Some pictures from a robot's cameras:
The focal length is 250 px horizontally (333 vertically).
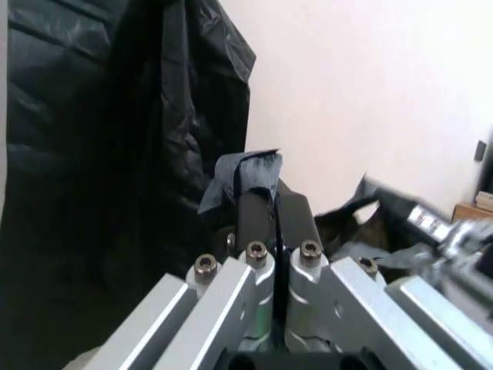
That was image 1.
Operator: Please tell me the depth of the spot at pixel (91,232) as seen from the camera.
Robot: ~30.2 centimeters
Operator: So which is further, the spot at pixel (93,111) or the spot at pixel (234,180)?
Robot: the spot at pixel (93,111)
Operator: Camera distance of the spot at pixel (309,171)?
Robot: ~62.3 centimeters
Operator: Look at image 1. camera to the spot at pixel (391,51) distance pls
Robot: ~73.2 centimeters
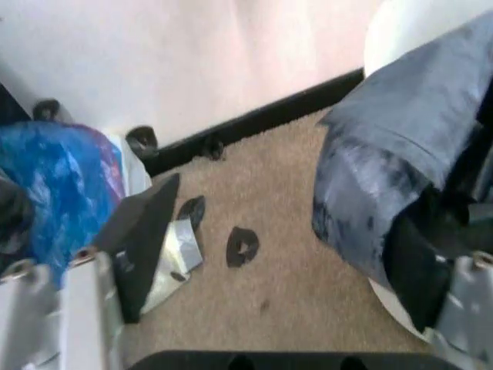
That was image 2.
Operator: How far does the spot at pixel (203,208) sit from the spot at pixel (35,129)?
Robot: ~30.2 centimeters
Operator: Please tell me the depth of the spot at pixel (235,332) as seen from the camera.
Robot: ~40.8 centimeters
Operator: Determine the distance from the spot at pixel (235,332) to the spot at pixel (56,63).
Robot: ~46.5 centimeters
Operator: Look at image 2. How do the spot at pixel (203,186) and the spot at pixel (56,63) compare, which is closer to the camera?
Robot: the spot at pixel (56,63)
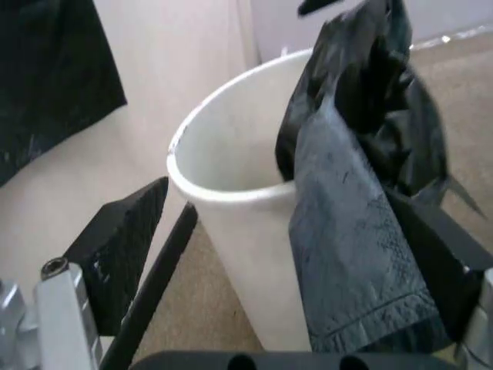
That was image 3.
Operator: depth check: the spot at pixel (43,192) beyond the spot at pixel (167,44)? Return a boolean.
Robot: false
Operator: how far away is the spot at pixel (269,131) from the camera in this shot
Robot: ~40.8 centimeters
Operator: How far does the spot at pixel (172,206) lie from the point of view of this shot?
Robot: ~58.1 centimeters
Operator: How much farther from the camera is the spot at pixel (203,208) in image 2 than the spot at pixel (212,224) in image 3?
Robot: 30.4 centimeters
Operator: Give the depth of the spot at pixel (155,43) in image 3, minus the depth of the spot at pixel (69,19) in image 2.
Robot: 15.6 centimeters
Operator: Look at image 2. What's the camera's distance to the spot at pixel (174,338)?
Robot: ~42.6 centimeters
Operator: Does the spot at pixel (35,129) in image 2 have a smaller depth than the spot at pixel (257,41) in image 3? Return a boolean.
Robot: true
